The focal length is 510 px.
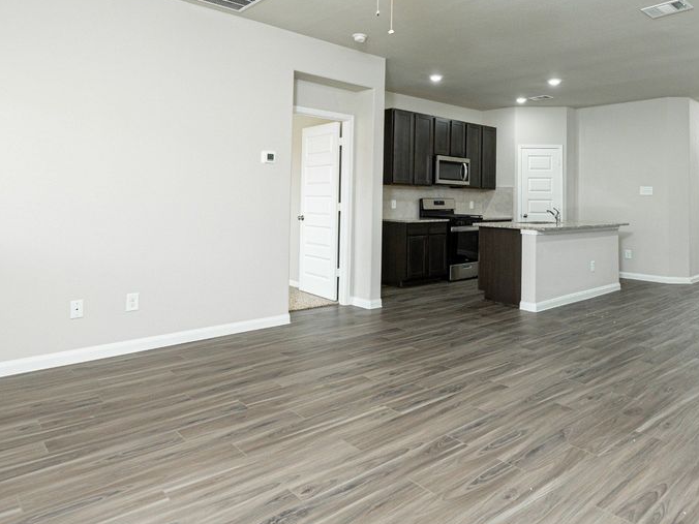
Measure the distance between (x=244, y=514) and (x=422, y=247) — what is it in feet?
17.4

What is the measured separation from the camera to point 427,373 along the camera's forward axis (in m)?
3.39

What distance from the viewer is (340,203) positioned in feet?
18.5

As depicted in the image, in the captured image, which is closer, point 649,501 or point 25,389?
point 649,501

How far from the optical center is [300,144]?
6.57 metres

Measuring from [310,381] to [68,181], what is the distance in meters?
2.18

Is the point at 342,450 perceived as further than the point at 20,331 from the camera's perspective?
No

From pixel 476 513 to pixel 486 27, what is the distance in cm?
391

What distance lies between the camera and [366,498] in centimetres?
198

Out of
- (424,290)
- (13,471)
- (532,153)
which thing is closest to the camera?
(13,471)

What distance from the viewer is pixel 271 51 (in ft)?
14.8

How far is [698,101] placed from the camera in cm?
699

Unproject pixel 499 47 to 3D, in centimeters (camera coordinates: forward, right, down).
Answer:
(483, 149, -212)

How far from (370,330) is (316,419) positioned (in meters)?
1.90

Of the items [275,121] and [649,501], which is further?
[275,121]

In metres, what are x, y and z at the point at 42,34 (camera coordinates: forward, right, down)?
(3.48, -2.02, -1.52)

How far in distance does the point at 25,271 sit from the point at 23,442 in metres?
1.40

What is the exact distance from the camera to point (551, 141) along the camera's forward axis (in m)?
7.79

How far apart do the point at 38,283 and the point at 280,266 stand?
1871 millimetres

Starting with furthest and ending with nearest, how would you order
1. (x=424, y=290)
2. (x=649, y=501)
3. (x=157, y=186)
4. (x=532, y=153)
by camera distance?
(x=532, y=153) > (x=424, y=290) > (x=157, y=186) > (x=649, y=501)

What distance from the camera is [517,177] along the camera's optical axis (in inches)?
313

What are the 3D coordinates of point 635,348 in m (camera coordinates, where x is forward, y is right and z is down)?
(3.88, 2.27, 0.69)

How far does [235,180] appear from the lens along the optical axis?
4.38 m
